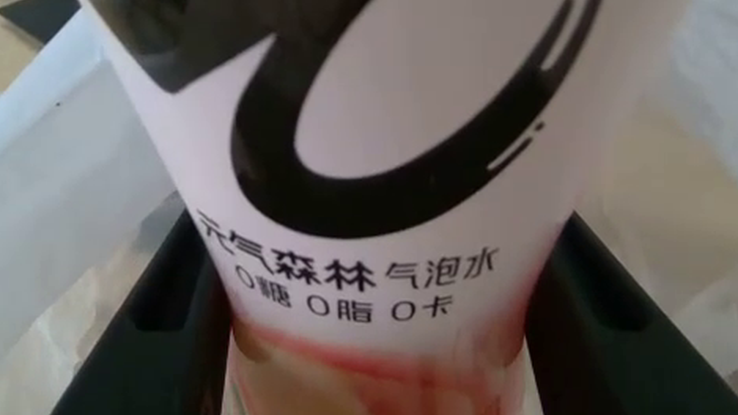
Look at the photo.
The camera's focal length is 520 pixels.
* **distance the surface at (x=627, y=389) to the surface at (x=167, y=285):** 7.3 centimetres
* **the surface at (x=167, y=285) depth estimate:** 8.8 centimetres
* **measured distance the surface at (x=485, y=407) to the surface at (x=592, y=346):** 2.8 centimetres
